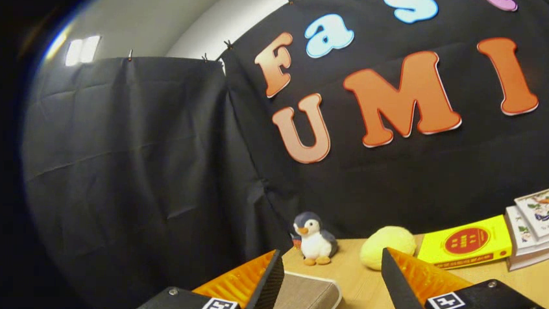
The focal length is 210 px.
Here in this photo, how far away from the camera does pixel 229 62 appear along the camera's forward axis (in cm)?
148.5

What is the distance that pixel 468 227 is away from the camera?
14.40 inches

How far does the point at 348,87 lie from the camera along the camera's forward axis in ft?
2.533

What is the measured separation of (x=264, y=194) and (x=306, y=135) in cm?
48.6

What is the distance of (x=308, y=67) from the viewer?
91.3 cm

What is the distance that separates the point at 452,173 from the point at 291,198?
85.7 centimetres

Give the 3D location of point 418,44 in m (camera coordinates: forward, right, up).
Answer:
(0.519, 0.457, 0.458)

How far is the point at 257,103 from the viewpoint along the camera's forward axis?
4.109 feet

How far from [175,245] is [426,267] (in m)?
1.101

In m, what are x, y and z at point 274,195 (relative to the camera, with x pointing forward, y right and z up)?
(1.240, -0.004, -0.272)

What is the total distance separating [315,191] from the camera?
1.053 m

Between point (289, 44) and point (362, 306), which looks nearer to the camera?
point (362, 306)

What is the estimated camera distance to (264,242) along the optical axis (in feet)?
3.813

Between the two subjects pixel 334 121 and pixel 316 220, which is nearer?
pixel 316 220

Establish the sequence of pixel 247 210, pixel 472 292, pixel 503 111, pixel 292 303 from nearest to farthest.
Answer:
pixel 472 292 → pixel 292 303 → pixel 503 111 → pixel 247 210

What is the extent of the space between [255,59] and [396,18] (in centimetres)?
87.9

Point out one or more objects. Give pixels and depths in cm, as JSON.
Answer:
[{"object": "small penguin plush", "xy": [312, 239], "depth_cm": 69.1}, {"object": "yellow round plush", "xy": [394, 236], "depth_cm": 48.2}, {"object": "yellow book", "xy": [466, 242], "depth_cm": 32.3}]

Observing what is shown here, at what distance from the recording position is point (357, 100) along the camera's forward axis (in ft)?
2.498
